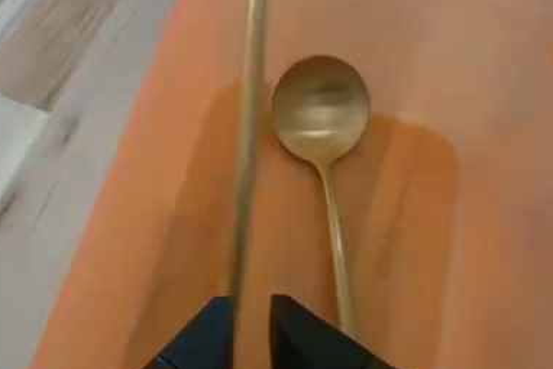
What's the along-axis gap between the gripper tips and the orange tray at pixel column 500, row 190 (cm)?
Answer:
8.1 centimetres
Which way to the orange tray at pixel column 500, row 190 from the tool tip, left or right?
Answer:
right
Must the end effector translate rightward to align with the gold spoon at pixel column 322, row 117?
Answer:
yes
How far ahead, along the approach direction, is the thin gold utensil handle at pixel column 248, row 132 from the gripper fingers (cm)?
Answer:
8.8 centimetres
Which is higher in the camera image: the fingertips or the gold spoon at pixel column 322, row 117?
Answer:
the gold spoon at pixel column 322, row 117
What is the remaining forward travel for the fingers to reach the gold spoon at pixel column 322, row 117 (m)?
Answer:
0.083 metres
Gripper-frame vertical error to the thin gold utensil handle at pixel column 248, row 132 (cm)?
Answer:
3.1 centimetres up
